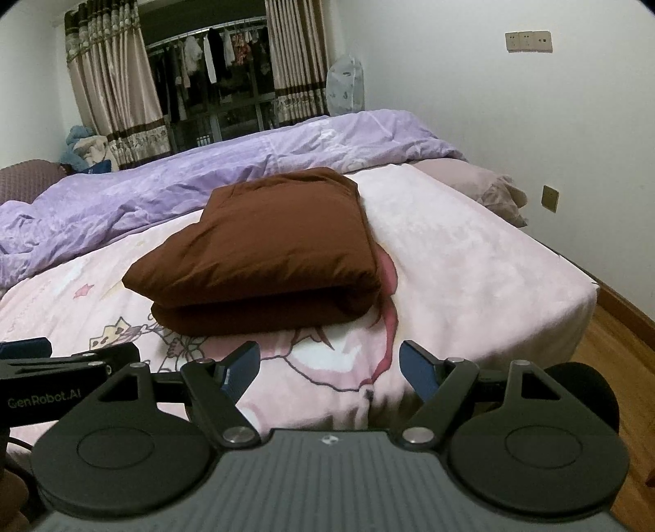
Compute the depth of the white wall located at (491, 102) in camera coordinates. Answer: The white wall located at (491, 102) sits about 41.7 inches away.
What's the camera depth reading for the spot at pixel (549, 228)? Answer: About 39.3 inches.
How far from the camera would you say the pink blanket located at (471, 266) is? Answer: Roughly 13.2 inches from the viewpoint.
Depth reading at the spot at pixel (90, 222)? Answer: Maybe 26.6 inches.
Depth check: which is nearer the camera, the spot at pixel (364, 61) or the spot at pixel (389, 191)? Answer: That would be the spot at pixel (389, 191).
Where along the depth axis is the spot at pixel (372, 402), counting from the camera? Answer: Its depth is about 8.4 inches.
